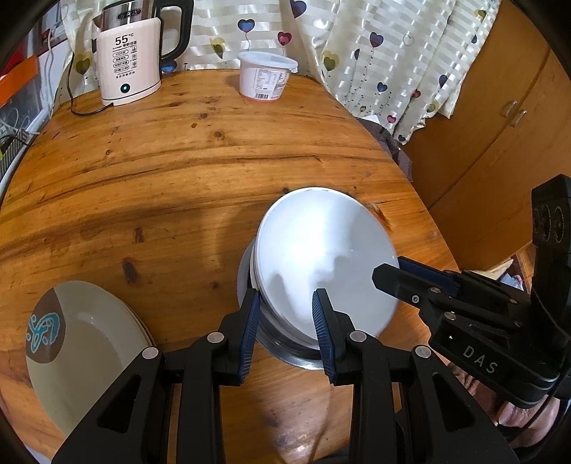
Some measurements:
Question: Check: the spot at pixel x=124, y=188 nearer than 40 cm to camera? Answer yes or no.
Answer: Yes.

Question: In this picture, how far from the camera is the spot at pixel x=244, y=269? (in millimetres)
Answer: 159 mm.

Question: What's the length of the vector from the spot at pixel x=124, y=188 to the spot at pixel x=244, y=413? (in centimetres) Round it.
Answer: 27 cm.

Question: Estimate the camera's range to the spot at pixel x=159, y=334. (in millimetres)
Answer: 151 mm.

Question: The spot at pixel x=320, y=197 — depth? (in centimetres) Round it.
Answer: 16 cm.

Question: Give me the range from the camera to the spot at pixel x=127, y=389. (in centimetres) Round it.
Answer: 5 cm.

